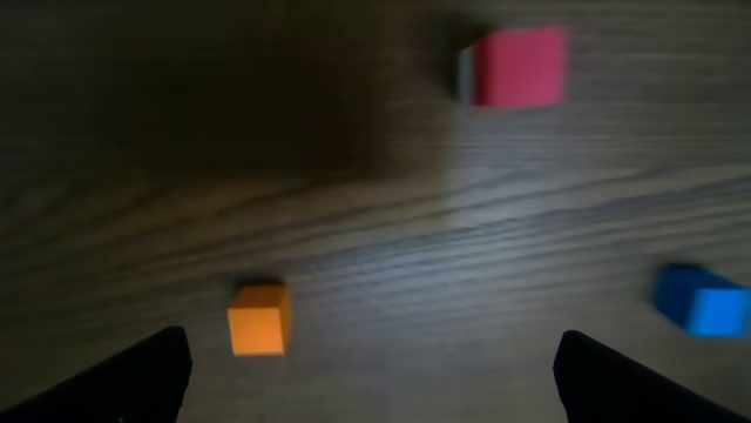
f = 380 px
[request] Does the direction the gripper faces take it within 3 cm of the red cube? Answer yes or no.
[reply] no
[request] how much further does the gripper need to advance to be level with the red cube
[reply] 8.0 cm
